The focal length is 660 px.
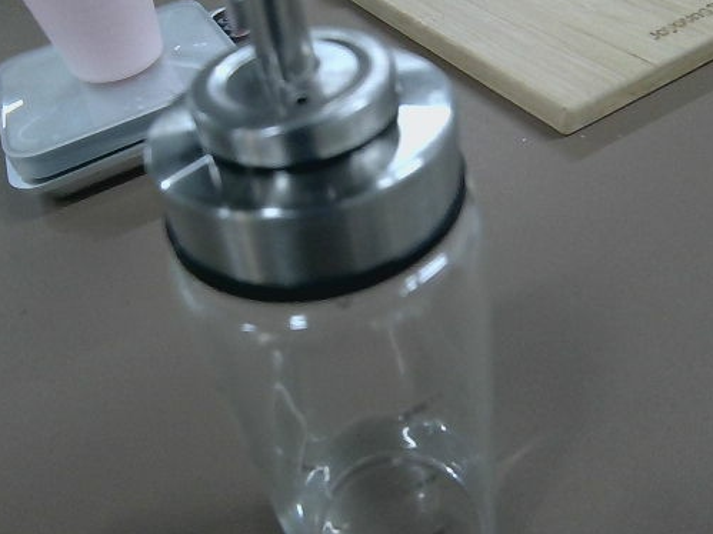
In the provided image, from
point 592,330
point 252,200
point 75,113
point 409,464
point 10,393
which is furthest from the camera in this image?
point 75,113

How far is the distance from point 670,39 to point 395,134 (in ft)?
1.132

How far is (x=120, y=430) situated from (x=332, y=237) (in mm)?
212

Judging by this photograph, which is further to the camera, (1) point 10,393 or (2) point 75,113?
(2) point 75,113

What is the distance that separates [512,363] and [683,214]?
11.5 centimetres

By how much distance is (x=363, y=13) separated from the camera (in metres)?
0.497

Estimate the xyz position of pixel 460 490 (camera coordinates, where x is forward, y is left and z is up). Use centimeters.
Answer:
(16.3, -2.5, -5.4)

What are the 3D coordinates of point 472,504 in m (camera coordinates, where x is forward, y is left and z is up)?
(0.183, -0.032, -0.065)

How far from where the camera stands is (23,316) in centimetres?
32.8

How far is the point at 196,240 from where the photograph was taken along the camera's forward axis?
0.326 feet

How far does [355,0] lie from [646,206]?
301mm

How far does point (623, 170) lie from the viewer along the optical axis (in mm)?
325

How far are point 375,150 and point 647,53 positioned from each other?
0.332 metres

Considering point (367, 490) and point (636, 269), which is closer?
point (367, 490)

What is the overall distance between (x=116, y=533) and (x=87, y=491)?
0.023 meters

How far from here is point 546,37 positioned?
0.395 metres

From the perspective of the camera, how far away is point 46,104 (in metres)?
0.396

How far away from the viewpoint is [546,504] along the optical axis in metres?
0.220

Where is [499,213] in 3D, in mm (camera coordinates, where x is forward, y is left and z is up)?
(319, -70, 26)

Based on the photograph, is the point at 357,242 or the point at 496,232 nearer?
the point at 357,242

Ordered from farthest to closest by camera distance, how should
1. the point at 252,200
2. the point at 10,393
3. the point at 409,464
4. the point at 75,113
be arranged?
1. the point at 75,113
2. the point at 10,393
3. the point at 409,464
4. the point at 252,200

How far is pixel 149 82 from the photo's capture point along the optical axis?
392 mm

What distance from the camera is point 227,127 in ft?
0.309
